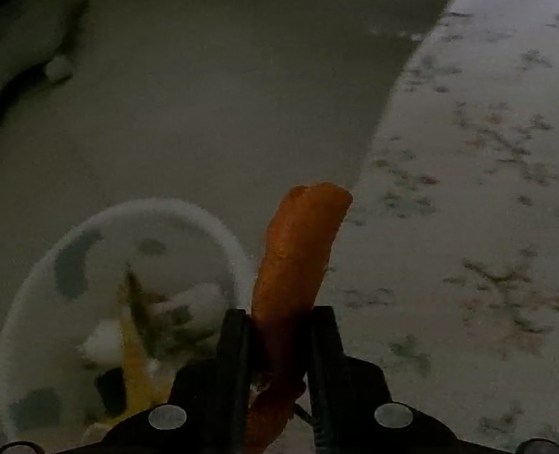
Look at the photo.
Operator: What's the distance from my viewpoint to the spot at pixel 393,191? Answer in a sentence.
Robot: The distance between the lens and the spot at pixel 393,191 is 23.1 centimetres.
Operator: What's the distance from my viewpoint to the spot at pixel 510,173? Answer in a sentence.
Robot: The distance between the lens and the spot at pixel 510,173 is 20.9 centimetres.
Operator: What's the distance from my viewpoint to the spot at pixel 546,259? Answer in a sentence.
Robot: The distance between the lens and the spot at pixel 546,259 is 18.0 centimetres.
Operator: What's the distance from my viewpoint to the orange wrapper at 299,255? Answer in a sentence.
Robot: The distance between the lens and the orange wrapper at 299,255 is 11.0 centimetres.
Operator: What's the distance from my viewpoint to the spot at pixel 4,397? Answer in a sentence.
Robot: The distance between the lens and the spot at pixel 4,397 is 23.1 centimetres.
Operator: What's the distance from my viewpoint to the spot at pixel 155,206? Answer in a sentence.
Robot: The distance between the lens and the spot at pixel 155,206 is 28.8 centimetres.
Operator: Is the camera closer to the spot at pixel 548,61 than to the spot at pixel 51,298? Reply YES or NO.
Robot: YES
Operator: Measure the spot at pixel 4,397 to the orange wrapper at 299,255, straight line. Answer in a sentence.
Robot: The orange wrapper at 299,255 lies at a distance from the spot at pixel 4,397 of about 24.9 centimetres.
